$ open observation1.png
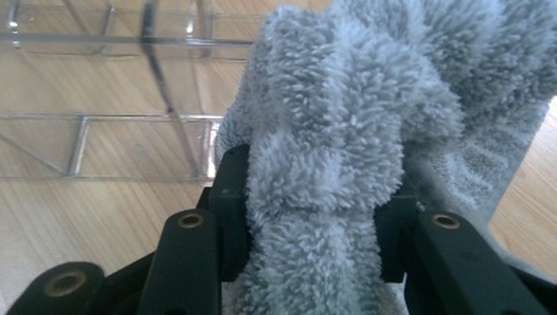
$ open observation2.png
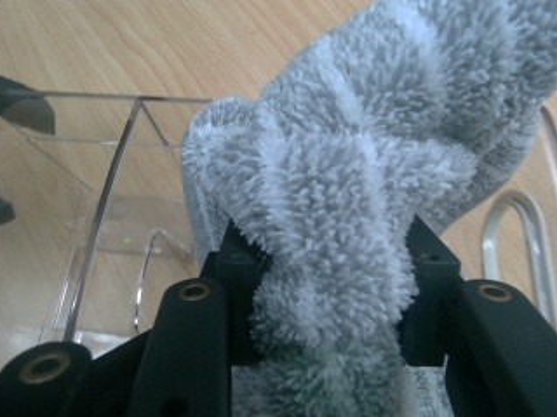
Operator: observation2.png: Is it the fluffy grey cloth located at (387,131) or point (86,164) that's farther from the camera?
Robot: The more distant is point (86,164).
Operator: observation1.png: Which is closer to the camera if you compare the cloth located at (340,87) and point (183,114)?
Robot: The cloth located at (340,87), by the look of it.
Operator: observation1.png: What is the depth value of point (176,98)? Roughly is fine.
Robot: Close to 9 inches.
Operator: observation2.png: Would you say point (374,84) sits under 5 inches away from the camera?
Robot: Yes
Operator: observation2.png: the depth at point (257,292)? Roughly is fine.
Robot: Maybe 3 inches.
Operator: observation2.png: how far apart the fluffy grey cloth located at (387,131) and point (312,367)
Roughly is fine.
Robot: 2 inches
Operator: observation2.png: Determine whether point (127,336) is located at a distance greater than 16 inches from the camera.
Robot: No
